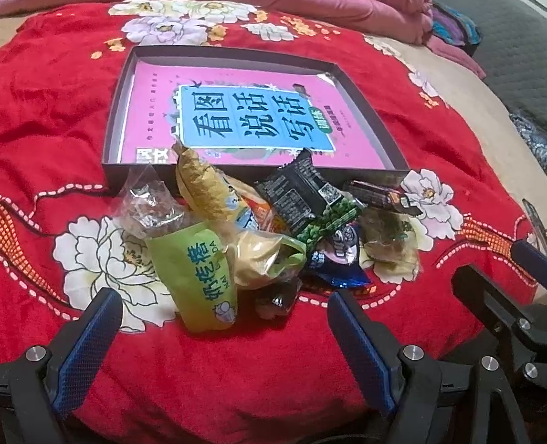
Does the shallow dark box at (120, 114) fall at a range of less than 24 inches from the camera? Reply YES or NO.
YES
Point (106, 324) closer than point (86, 292)? Reply YES or NO.
YES
depth of the green packet at (194, 280)
6.4 inches
